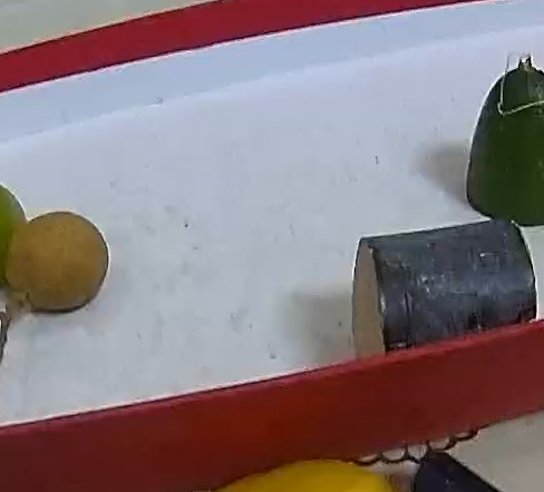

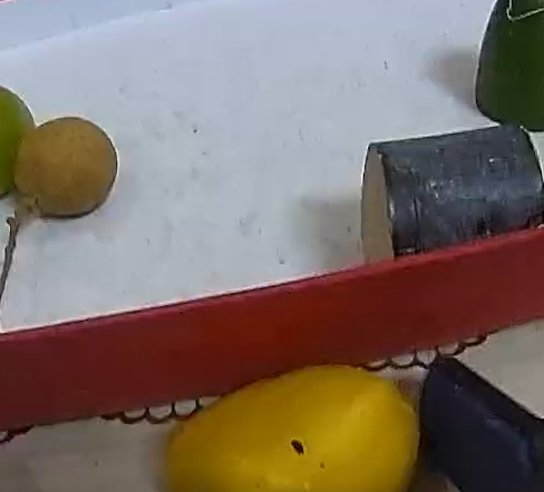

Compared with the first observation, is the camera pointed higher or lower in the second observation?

Lower

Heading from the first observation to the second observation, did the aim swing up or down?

Down

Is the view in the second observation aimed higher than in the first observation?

No

